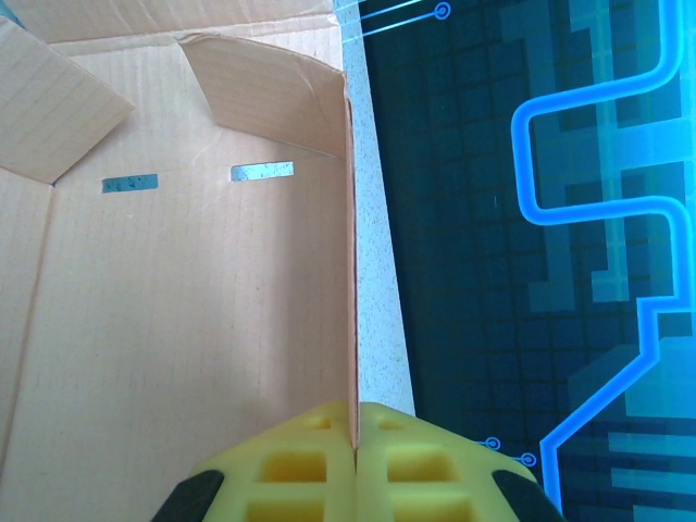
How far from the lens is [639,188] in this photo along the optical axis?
42.1 cm

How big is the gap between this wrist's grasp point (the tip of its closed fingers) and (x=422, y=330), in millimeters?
445

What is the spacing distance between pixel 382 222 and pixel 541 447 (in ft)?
1.07

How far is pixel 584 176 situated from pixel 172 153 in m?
0.43

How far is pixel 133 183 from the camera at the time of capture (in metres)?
0.12

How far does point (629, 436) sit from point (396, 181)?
0.39m

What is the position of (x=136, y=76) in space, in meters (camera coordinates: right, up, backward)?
(-0.063, 0.055, -0.124)

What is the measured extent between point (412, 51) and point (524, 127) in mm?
150

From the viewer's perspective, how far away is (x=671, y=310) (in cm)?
42.9

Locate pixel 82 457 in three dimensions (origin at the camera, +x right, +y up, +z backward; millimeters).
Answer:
(-66, -47, -104)

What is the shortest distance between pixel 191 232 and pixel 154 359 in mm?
34

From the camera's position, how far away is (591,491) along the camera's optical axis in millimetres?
487

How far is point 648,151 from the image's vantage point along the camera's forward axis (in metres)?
0.41

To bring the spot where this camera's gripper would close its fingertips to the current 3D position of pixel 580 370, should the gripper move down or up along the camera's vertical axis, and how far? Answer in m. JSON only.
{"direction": "down", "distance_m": 0.082}

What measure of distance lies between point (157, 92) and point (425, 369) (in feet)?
1.55

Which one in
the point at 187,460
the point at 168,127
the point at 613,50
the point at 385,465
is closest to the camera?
the point at 385,465

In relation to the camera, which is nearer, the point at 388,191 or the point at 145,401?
the point at 145,401

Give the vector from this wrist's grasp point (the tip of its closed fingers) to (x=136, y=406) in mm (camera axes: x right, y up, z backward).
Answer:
(-54, 0, -12)

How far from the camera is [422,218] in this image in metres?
0.50

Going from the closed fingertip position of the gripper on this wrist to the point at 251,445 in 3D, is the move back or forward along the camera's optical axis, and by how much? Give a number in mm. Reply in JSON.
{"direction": "back", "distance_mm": 22}

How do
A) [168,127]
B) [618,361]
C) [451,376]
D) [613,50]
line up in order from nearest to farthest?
[168,127]
[613,50]
[618,361]
[451,376]

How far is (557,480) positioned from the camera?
0.50 metres

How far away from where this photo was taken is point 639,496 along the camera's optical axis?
0.47m

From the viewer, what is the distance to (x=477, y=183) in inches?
18.65

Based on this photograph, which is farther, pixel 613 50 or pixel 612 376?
pixel 612 376

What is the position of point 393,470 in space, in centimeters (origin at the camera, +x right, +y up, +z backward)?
(0.7, -3.4, -7.1)
